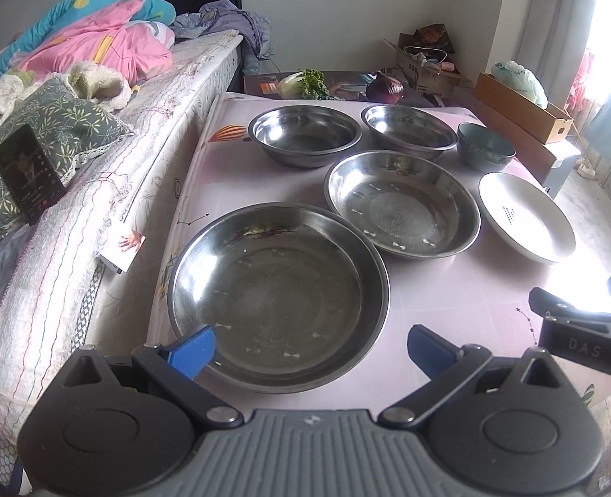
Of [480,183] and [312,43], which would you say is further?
[312,43]

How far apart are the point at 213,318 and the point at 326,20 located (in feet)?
6.475

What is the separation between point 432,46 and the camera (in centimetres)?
144.3

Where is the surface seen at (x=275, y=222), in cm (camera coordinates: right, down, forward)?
(-3.2, -2.8, 31.9)

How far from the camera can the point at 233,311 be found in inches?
10.82

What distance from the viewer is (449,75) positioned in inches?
54.44

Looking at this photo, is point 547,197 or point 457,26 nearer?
point 547,197

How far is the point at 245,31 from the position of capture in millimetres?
1223

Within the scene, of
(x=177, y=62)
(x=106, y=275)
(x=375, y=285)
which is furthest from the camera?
(x=177, y=62)

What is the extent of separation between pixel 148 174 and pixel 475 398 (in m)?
0.543

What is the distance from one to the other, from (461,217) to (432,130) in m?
0.227

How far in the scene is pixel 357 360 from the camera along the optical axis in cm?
21.3

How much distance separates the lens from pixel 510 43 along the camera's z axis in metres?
1.066

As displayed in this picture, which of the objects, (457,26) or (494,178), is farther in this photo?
(457,26)

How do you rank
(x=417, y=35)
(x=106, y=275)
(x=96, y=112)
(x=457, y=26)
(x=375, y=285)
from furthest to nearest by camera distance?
(x=417, y=35) > (x=457, y=26) > (x=96, y=112) > (x=106, y=275) > (x=375, y=285)

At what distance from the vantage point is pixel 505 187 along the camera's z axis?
15.79 inches

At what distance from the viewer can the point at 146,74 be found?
641 millimetres

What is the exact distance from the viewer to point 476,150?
41.6 cm

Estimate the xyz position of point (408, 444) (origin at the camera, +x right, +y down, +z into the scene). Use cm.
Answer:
(2.0, 3.9, 4.8)

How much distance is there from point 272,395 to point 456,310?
0.203 m

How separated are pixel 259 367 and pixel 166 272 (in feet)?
0.536

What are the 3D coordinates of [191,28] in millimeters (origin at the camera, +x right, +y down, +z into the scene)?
(-556, -1067, 1079)

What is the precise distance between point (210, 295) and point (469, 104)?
1294 mm
